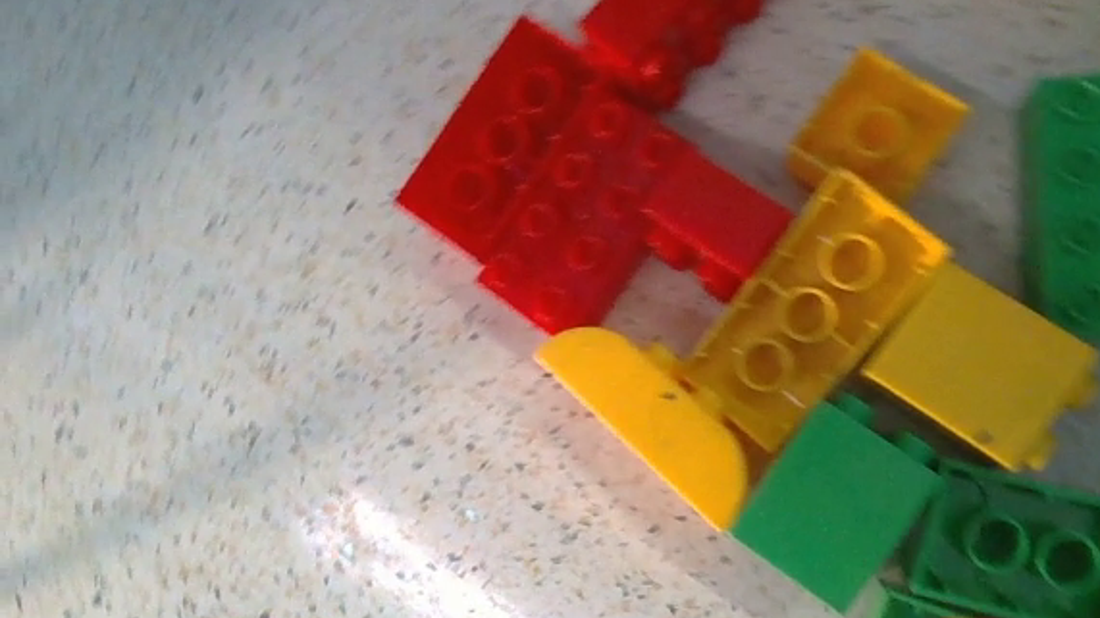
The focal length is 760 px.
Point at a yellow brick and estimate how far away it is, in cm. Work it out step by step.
Location: (969, 359)
Opposite edges: (907, 316), (1059, 414)
Apparent size = √((1059 − 907)² + (414 − 316)²) = 181 px
Real size ≈ 3.8 cm
Distance = focal length × real size / apparent size = 760 × 3.8 / 181 = 16.0 cm
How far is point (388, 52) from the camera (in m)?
0.24
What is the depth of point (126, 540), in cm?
24.6
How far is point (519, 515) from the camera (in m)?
0.22
